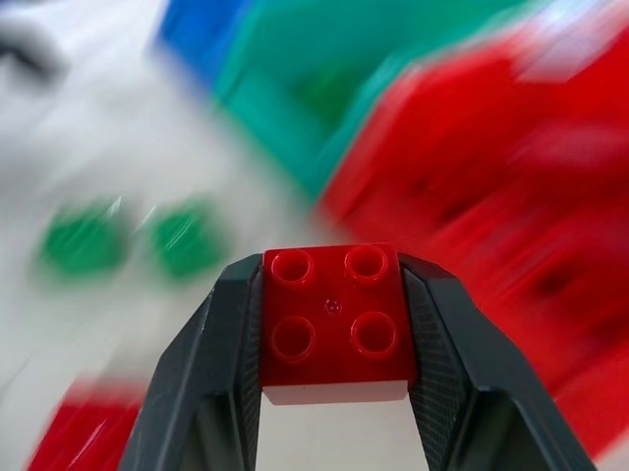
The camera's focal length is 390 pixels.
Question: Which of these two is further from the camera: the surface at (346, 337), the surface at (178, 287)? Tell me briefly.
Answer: The surface at (178, 287), I'd say.

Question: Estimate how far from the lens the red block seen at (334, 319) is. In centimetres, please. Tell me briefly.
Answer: 8.2 cm.

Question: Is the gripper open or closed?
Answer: The gripper is closed around a red block.

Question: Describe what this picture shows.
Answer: A gripper with two dark jaws holds a red toy block above a pale surface, with blurry green and red blocks and blue, green and red containers in the background.

